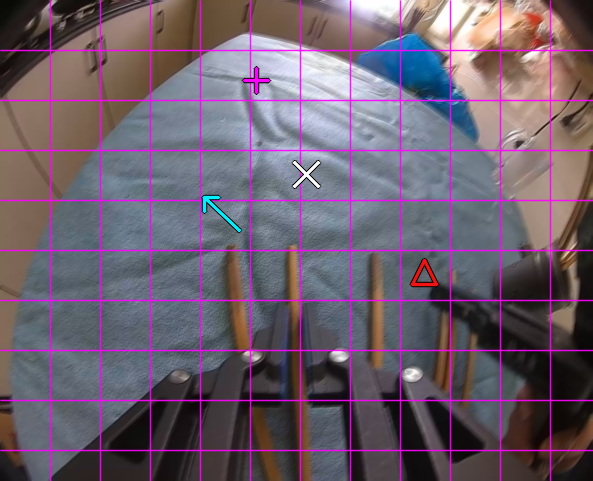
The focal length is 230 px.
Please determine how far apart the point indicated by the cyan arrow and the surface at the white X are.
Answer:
7.9 cm or so.
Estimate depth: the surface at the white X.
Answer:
It's roughly 17.6 cm from the lens.
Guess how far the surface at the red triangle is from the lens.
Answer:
17.3 cm.
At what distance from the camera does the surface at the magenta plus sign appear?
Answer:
Somewhere near 22.3 cm.
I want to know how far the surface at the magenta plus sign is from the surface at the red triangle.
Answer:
Close to 26.8 cm.
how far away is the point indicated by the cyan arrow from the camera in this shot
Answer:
It's about 14.2 cm away.
